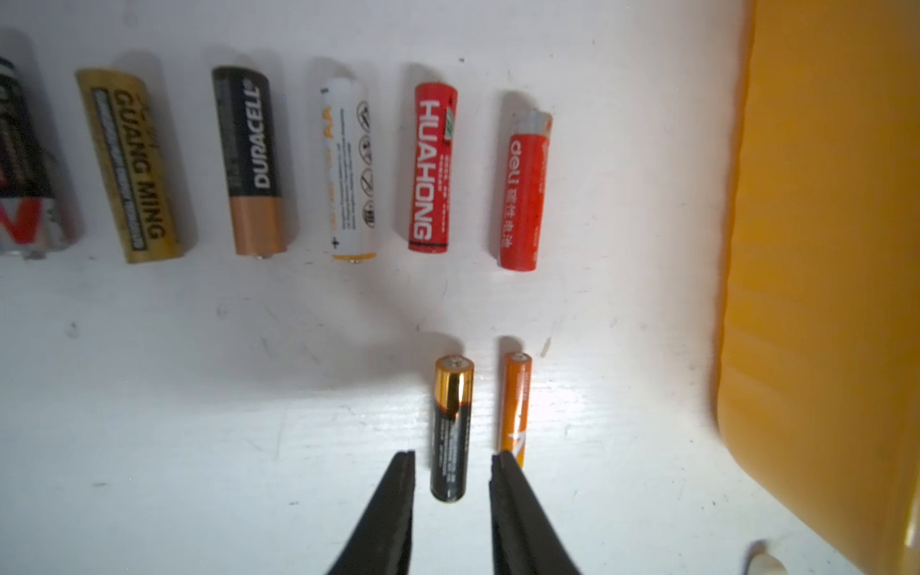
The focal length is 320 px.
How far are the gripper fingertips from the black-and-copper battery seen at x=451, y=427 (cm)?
1.8 cm
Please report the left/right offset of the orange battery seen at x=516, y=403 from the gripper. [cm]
Right 2.2 cm
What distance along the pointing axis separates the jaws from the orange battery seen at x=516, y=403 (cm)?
2.5 cm
